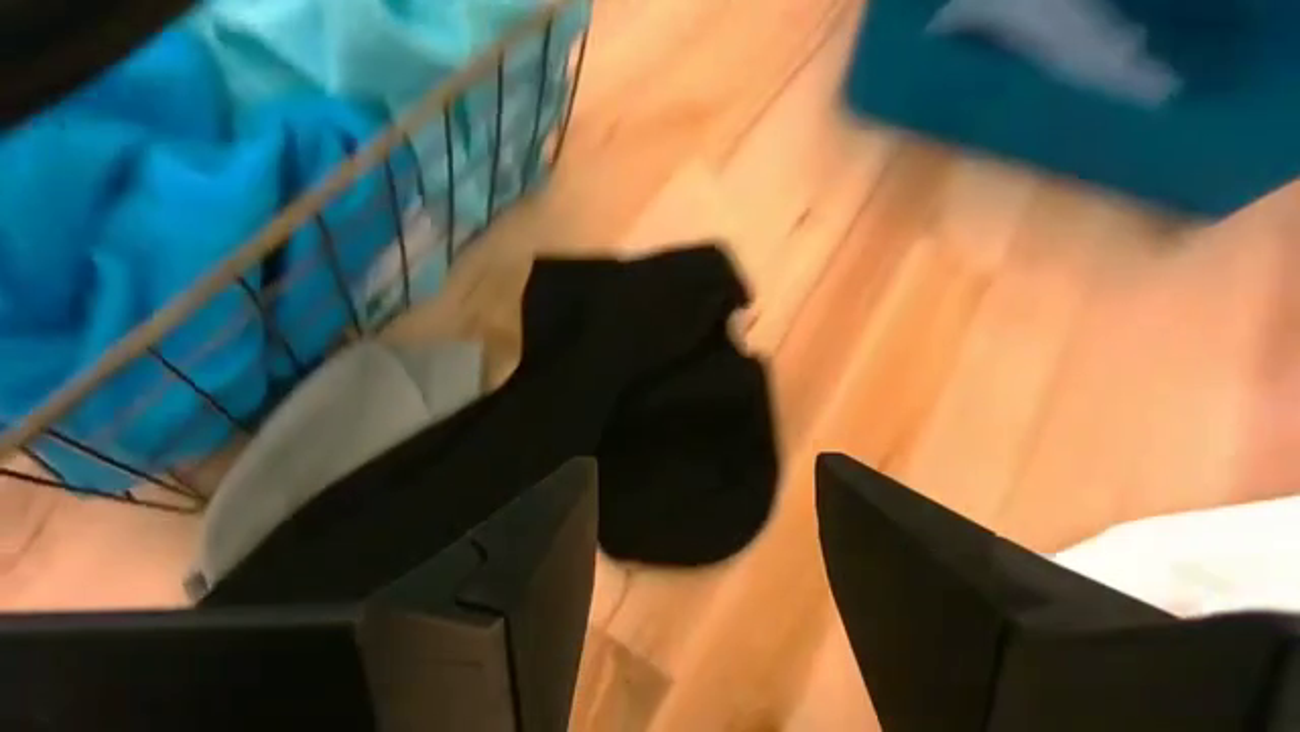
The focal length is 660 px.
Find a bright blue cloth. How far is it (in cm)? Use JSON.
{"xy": [122, 245], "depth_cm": 19.3}
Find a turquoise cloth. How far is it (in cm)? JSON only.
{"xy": [336, 43], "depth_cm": 21.2}
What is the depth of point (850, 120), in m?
0.401
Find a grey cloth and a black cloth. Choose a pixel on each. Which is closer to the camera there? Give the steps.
Grey cloth: at (336, 430), depth ≈ 25.1 cm
Black cloth: at (661, 397), depth ≈ 29.4 cm
Compare the depths: 25.1 < 29.4
Answer: grey cloth
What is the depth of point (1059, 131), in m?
0.365
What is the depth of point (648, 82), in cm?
39.8
